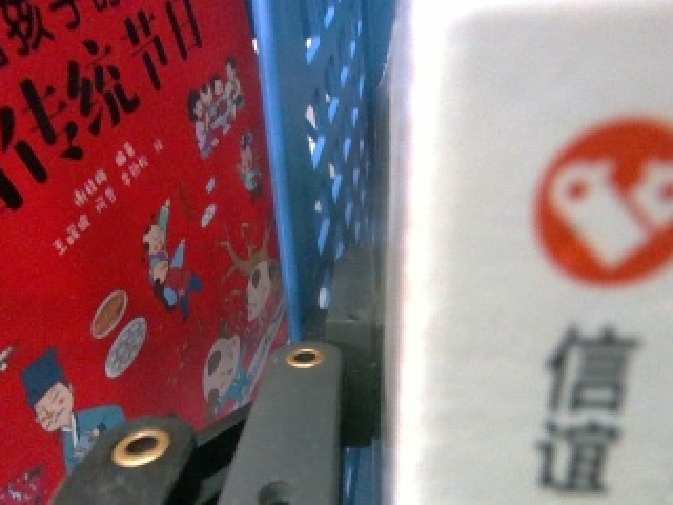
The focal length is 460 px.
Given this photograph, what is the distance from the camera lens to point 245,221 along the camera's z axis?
181mm

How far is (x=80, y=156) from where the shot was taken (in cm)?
10.2

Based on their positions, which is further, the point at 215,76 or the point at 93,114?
the point at 215,76

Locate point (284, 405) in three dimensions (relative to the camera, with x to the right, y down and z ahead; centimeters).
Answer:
(-0.6, 1.9, 5.8)

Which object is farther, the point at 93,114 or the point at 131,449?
the point at 93,114

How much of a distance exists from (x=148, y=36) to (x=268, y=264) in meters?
0.108

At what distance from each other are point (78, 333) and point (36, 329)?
0.011m

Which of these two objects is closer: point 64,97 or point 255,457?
point 255,457

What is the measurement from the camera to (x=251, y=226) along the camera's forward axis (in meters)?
0.187

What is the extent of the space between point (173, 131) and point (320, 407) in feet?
0.335

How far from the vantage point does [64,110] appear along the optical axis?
0.318 feet

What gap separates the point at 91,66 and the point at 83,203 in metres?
0.030

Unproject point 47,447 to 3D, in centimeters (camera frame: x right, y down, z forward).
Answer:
(-6.1, 4.1, 10.1)

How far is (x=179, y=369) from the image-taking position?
0.145 m

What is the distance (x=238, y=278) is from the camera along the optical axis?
0.588ft

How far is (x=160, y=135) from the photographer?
0.127 meters

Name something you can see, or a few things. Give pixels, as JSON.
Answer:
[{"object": "white book", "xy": [575, 264]}]

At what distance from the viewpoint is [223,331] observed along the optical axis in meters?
0.171
